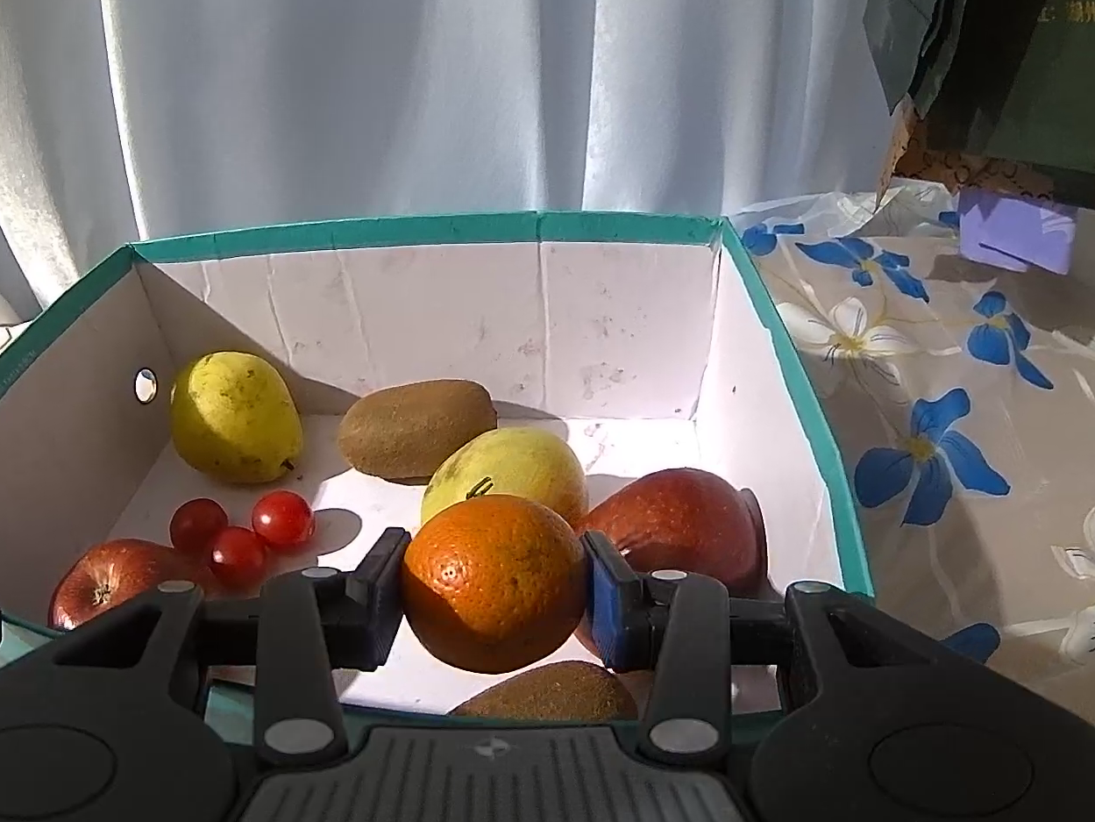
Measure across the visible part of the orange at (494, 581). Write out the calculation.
Physical size ≈ 3.5 cm
Edge pixels: (494, 495), (494, 673)
Apparent size = 673 - 495 = 178 px
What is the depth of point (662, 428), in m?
0.31
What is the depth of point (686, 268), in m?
0.27
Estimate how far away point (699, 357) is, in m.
0.29
